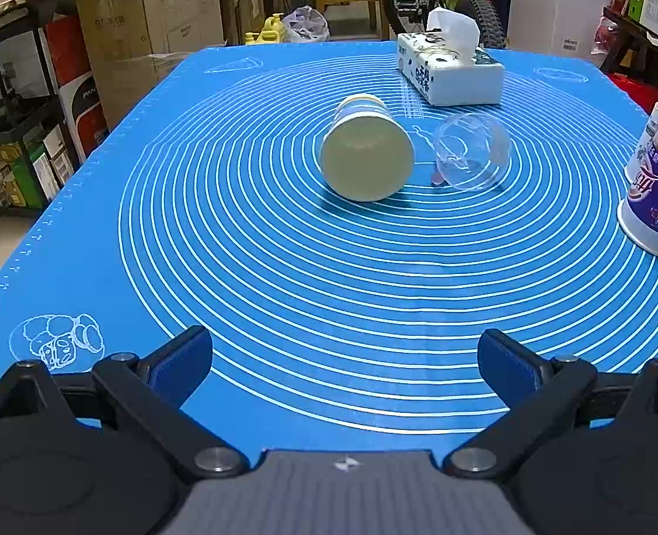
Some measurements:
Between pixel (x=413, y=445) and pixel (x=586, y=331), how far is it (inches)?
5 inches
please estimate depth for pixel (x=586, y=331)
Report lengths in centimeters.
23 centimeters
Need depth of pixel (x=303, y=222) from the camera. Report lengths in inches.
12 inches
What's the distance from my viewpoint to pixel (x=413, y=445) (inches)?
7 inches
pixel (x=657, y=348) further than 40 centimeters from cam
no
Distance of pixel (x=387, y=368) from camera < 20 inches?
yes
